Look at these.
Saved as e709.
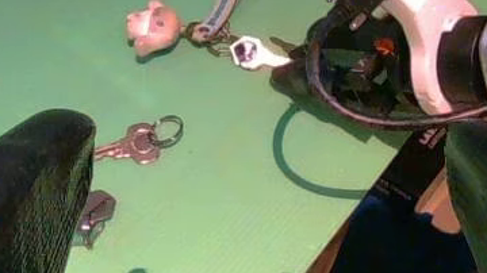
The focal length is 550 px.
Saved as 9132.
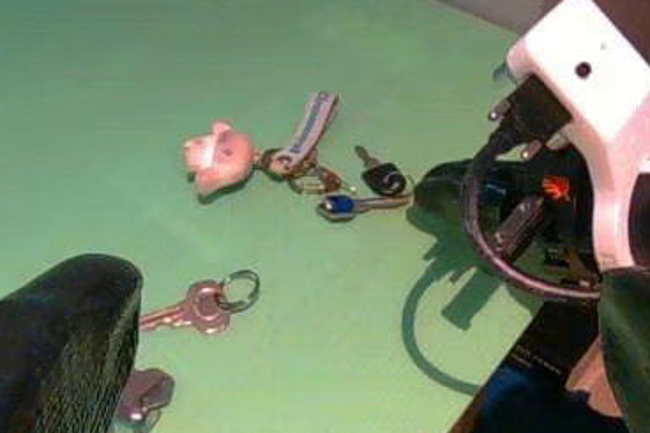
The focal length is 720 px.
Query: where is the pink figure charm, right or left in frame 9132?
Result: Left
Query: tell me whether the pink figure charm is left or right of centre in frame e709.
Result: Left
